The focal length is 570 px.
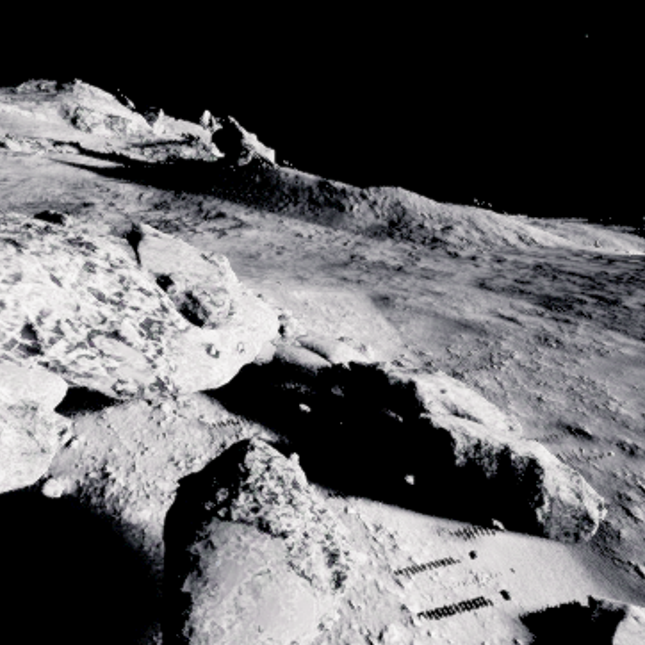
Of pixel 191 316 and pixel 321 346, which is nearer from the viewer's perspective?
pixel 191 316

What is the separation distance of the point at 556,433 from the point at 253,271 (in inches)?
305

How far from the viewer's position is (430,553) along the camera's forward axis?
2.88 metres

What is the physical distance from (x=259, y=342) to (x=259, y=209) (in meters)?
26.3

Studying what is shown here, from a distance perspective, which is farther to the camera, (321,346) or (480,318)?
(480,318)

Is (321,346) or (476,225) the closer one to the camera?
(321,346)

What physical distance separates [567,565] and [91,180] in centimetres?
3416

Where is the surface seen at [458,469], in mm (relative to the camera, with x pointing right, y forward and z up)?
(789, 3284, -843)

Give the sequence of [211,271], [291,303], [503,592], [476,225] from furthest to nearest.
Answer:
[476,225], [291,303], [211,271], [503,592]

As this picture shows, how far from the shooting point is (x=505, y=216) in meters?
37.6

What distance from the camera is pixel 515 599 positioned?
272cm

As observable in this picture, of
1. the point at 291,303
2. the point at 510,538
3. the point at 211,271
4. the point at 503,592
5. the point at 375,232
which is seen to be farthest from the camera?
the point at 375,232

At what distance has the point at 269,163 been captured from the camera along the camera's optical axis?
120 feet

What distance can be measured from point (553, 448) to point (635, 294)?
29.7 feet

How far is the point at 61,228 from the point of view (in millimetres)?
3406

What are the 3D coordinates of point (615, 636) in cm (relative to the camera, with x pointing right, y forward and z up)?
(122, 236, -130)

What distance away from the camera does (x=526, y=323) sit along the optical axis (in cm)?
840

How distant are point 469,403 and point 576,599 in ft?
4.81

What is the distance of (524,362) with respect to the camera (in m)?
6.54

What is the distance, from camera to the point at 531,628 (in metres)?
2.56

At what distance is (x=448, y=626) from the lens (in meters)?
2.41

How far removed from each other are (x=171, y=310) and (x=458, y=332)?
5094mm

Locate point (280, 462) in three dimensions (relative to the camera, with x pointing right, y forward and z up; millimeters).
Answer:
(-184, 2555, -621)
